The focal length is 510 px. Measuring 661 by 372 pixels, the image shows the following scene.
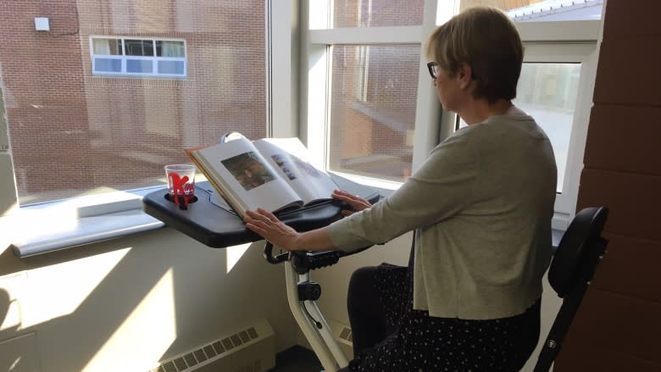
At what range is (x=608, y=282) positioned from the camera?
1529mm

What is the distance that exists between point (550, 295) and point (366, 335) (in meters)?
0.71

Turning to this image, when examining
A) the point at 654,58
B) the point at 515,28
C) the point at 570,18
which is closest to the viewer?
the point at 515,28

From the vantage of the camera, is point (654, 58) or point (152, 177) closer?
point (654, 58)

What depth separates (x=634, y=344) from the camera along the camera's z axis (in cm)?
154

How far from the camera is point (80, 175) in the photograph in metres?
1.82

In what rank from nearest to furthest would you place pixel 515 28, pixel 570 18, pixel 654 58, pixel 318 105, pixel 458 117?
pixel 515 28 < pixel 654 58 < pixel 570 18 < pixel 458 117 < pixel 318 105

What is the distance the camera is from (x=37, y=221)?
1.69m

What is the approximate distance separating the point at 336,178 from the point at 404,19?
33.0 inches

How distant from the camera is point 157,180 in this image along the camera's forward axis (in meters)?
2.05

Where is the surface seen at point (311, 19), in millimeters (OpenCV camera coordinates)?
(-85, -741, 2287)

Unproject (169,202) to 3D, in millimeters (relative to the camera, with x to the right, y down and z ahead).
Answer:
(-415, 41, 1316)

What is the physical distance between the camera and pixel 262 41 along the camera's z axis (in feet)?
7.41

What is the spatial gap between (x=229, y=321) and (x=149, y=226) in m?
0.62

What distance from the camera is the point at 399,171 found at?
7.37 feet

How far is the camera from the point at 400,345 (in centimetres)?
118

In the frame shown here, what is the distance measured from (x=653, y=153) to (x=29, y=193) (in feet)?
6.31

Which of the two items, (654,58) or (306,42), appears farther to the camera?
(306,42)

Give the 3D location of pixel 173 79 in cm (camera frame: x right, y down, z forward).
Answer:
(-61, -42, 199)

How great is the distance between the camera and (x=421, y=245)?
3.68 ft

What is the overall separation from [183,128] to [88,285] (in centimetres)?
70

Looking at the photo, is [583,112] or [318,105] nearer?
[583,112]

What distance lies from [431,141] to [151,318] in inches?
50.1
